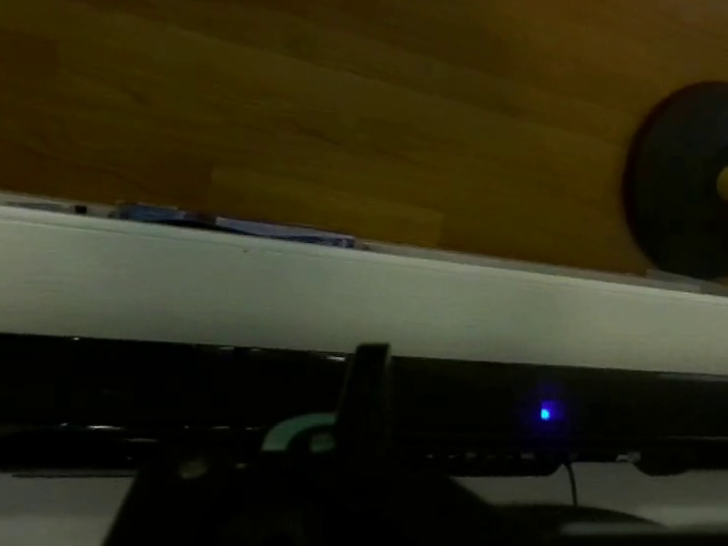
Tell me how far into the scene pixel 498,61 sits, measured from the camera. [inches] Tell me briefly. Relative to the camera, pixel 498,61 sits at a depth of 47.2 in.
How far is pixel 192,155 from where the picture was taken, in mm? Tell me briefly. From where the picture was taken, pixel 192,155 is about 1144 mm away.
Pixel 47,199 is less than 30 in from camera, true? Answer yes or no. no
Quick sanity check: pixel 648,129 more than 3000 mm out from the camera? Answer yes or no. no
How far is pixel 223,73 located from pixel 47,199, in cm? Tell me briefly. From pixel 223,73 to pixel 47,199 it is 31.5 cm.
